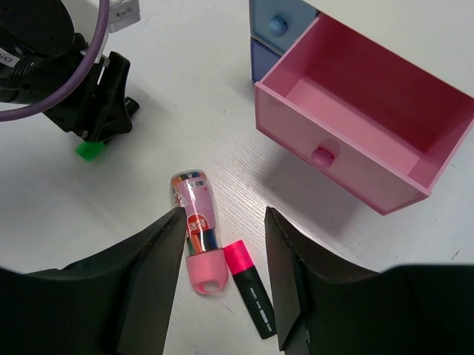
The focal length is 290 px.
Is the pink drawer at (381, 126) on the left or right of the gripper as seen in the photo?
Answer: right
In the left-right direction, how far is the pink cap at (239, 262) from the fingers?
Answer: right by 0.9 cm
Depth of the pink drawer from the viewer?
Answer: 28.6 cm
